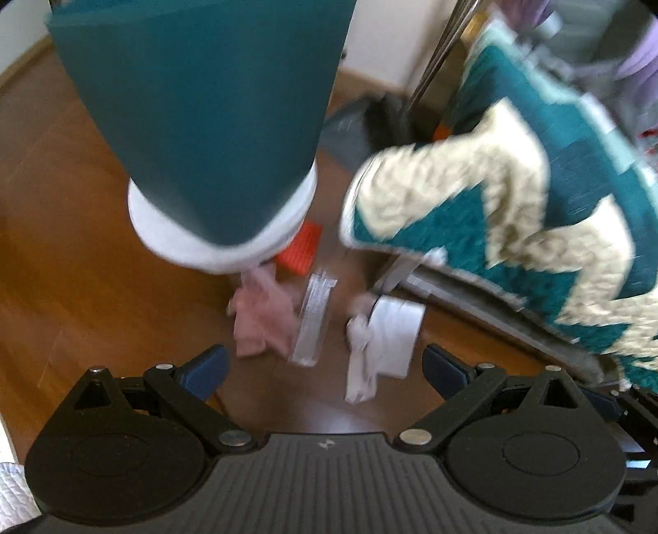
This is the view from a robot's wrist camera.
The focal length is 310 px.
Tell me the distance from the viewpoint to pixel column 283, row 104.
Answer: about 20.3 centimeters
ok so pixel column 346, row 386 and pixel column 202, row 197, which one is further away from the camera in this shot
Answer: pixel column 346, row 386
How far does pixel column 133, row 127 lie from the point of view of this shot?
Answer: about 16.7 centimeters
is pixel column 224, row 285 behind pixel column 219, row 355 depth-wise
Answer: yes
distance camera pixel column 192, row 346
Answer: about 47.1 centimeters
